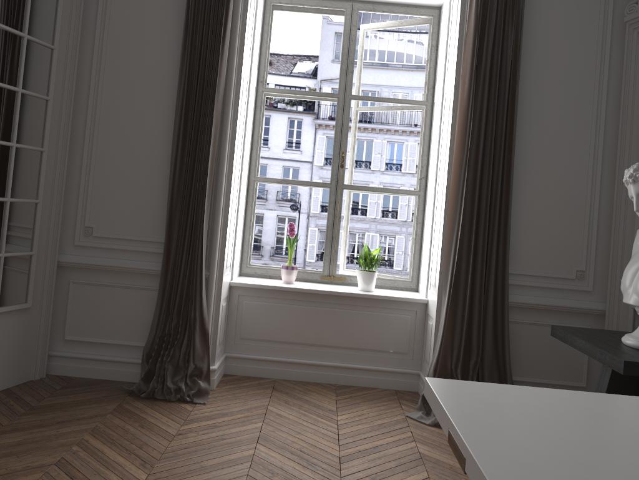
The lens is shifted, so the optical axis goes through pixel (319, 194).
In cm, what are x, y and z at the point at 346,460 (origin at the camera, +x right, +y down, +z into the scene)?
(14, 137, 284)

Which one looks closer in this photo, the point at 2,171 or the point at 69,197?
the point at 2,171

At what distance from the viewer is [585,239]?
3779 mm

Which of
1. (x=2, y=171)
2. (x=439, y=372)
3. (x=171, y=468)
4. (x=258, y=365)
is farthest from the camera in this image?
(x=258, y=365)

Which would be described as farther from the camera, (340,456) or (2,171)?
(2,171)

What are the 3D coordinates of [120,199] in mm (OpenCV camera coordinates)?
(-1380, 31, 3829)

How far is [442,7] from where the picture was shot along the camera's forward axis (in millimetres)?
4491

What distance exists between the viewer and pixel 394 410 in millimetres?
3655

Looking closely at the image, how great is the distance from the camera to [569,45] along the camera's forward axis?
383 cm

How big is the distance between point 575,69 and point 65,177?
3575mm

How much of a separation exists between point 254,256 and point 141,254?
3.49 meters

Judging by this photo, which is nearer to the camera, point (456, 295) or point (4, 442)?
point (4, 442)

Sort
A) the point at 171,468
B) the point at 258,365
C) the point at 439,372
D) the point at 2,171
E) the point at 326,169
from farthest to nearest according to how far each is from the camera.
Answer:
the point at 326,169
the point at 258,365
the point at 439,372
the point at 2,171
the point at 171,468

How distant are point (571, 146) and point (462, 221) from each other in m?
0.94

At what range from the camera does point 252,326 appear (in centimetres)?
414

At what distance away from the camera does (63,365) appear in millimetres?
3763

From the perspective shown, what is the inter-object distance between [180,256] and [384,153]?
4.17 metres

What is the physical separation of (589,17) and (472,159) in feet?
4.35

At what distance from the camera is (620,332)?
3.02m

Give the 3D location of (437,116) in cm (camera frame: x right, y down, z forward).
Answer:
(92, -61, 428)

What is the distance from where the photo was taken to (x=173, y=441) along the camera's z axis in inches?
114

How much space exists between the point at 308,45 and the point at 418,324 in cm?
451

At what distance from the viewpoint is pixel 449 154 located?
3811 mm
